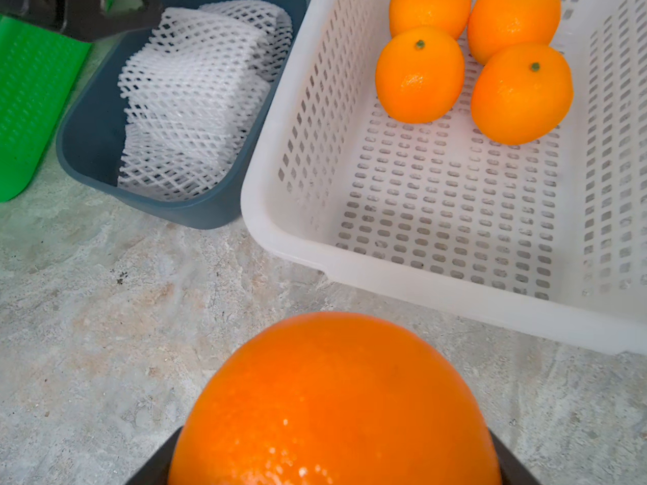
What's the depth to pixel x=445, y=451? 65 mm.
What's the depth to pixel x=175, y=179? 300 mm.
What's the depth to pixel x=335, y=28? 268 mm.
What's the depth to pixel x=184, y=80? 299 mm.
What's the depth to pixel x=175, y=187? 299 mm.
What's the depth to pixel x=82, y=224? 336 mm.
